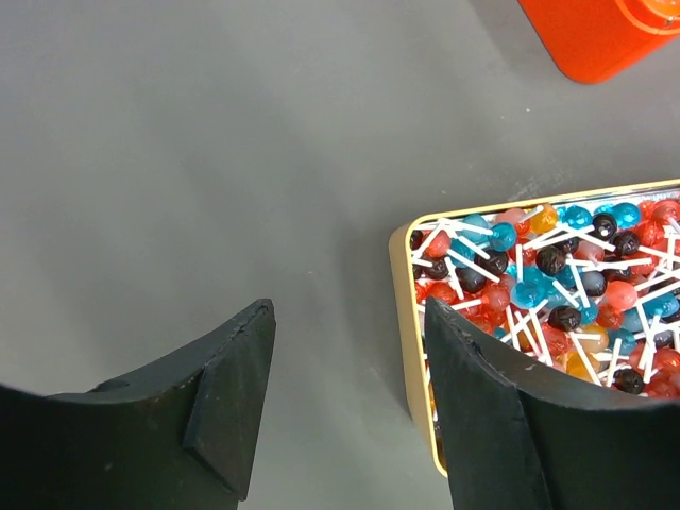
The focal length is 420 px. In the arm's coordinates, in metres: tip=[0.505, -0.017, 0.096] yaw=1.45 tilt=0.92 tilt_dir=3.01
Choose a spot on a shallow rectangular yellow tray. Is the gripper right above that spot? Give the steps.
Shallow rectangular yellow tray: at (400, 250)
Spot straight below the gripper: (348, 298)
Error right in the picture ≈ 0.024 m
Error up in the picture ≈ 0.024 m
Picture right, in the arm's axes = (cos(yaw), sin(yaw)) = (cos(1.45), sin(1.45)) = (0.121, 0.993)
Picture up, in the arm's axes = (-sin(yaw), cos(yaw)) = (-0.993, 0.121)
Move = error right × picture right + error up × picture up = 0.024 × (0.121, 0.993) + 0.024 × (-0.993, 0.121) = (-0.021, 0.027) m
New position = tip + move = (0.505, -0.017) + (-0.021, 0.027) = (0.484, 0.010) m
Length of the move = √((-0.021)² + 0.027²) = 0.034 m
Lined up (within 0.02 m)? 0.034 ≥ 0.02, so no
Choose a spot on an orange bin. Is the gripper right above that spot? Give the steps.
Orange bin: at (593, 37)
Spot straight below the gripper: (348, 298)
Error right in the picture ≈ 0.118 m
Error up in the picture ≈ 0.126 m
Picture right, in the arm's axes = (cos(yaw), sin(yaw)) = (cos(1.45), sin(1.45)) = (0.121, 0.993)
Picture up, in the arm's axes = (-sin(yaw), cos(yaw)) = (-0.993, 0.121)
Move = error right × picture right + error up × picture up = 0.118 × (0.121, 0.993) + 0.126 × (-0.993, 0.121) = (-0.111, 0.132) m
New position = tip + move = (0.505, -0.017) + (-0.111, 0.132) = (0.394, 0.115) m
Length of the move = √((-0.111)² + 0.132²) = 0.172 m
Lined up (within 0.02 m)? 0.172 ≥ 0.02, so no
